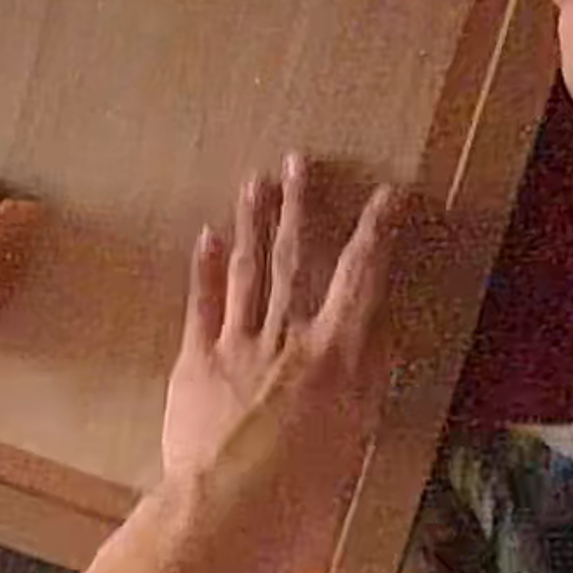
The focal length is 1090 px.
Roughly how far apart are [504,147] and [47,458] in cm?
26.0

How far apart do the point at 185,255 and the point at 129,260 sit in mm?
28

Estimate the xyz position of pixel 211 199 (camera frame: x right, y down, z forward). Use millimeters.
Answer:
(-35, -40, 506)

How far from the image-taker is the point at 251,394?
44.3 centimetres

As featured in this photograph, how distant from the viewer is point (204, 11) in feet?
1.65

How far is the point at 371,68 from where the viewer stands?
1.663 feet

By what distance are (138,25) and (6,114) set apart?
0.250ft

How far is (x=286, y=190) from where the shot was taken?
0.50 meters

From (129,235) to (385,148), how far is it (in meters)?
0.13

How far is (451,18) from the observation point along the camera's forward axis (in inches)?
19.78

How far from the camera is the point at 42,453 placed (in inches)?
20.61

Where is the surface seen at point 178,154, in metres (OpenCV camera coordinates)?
(-0.050, -0.062, 0.507)

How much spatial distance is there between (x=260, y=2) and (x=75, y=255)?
0.15m

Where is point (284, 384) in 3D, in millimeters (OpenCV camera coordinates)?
(-1, 39, 444)

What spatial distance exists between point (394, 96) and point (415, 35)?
1.17 inches

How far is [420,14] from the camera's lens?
1.653 ft

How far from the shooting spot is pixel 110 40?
0.51 m

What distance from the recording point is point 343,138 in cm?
50.4
